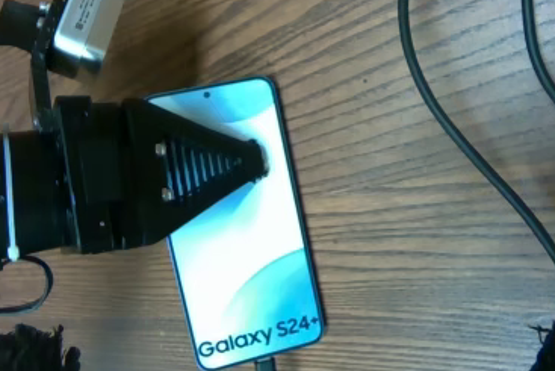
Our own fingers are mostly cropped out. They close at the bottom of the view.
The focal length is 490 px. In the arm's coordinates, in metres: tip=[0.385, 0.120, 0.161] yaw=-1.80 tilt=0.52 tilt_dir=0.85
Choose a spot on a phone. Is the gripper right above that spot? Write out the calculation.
Phone: pixel (239, 246)
Going straight down, the gripper lands at: (457, 187)
Gap right in the picture ≈ -0.114 m
Gap up in the picture ≈ -0.041 m
Picture right, in the arm's axes = (cos(yaw), sin(yaw)) = (cos(-1.80), sin(-1.80)) = (-0.227, -0.974)
Picture up, in the arm's axes = (-sin(yaw), cos(yaw)) = (0.974, -0.227)
Move = gap right * picture right + gap up * picture up = -0.114 * (-0.227, -0.974) + (-0.041) * (0.974, -0.227) = (-0.014, 0.120) m
New position = tip + move = (0.385, 0.120) + (-0.014, 0.120) = (0.371, 0.240) m
Distance to move = sqrt((-0.014)^2 + 0.120^2) = 0.121 m
Lined up (within 0.02 m)? 0.121 >= 0.02, so no
